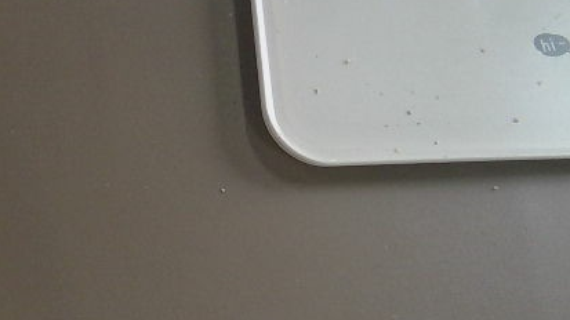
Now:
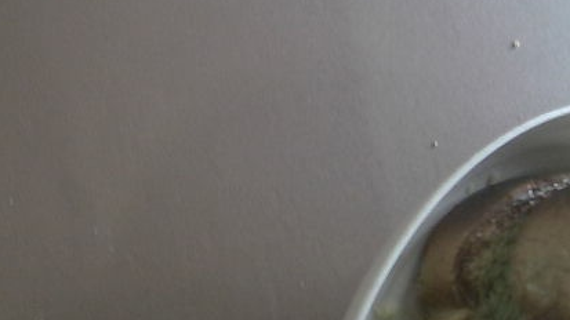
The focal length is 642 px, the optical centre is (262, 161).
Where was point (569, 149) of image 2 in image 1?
out of view
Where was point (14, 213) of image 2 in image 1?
out of view
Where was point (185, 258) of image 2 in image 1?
out of view
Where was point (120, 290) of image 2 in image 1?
out of view
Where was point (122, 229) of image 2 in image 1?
out of view
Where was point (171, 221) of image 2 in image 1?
out of view
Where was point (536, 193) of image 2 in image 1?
out of view
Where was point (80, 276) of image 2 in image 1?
out of view
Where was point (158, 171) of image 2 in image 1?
out of view
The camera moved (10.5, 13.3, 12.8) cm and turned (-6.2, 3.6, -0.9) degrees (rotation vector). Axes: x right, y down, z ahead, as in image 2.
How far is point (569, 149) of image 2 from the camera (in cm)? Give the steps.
In image 1: out of view, so can't triangulate
Estimated depth ≈ 19.1 cm
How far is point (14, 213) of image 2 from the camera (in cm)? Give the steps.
In image 1: out of view, so can't triangulate
Estimated depth ≈ 19.6 cm
